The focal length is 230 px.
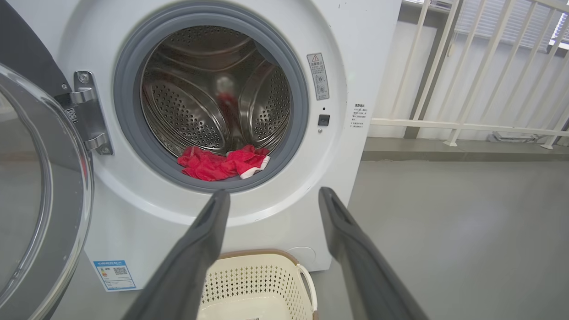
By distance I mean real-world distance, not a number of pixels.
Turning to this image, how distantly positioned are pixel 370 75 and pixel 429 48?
1.11 metres

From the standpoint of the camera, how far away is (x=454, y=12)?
0.99 meters

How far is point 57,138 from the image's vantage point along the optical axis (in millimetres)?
209

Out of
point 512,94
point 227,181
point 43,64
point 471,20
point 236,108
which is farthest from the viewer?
point 512,94

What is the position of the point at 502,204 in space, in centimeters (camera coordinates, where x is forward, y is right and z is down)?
(95.7, 96.3, 19.9)

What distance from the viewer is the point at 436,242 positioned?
29.33 inches

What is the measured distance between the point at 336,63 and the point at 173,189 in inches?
14.62

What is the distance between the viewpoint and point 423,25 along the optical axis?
109.2cm

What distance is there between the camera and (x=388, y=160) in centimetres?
126.6

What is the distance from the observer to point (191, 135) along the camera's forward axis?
2.312ft

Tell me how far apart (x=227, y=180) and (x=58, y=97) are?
285 millimetres

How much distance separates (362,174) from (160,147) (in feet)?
3.03

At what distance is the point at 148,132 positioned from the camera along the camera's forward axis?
38.2 centimetres

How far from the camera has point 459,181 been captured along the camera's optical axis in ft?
3.64

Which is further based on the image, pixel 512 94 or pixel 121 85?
pixel 512 94

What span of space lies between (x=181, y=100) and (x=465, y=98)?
1.57 m

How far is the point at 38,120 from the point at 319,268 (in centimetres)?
61.4

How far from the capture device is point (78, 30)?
0.27m

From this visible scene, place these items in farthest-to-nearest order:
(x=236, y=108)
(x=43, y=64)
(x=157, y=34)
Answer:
(x=236, y=108), (x=157, y=34), (x=43, y=64)

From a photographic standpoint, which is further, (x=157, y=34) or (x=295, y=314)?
(x=295, y=314)

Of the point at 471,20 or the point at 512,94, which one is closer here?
the point at 471,20

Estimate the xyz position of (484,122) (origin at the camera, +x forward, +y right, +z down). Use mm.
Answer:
(1411, 1307, -244)

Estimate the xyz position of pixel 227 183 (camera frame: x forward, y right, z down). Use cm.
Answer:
(43.6, -11.1, 4.5)
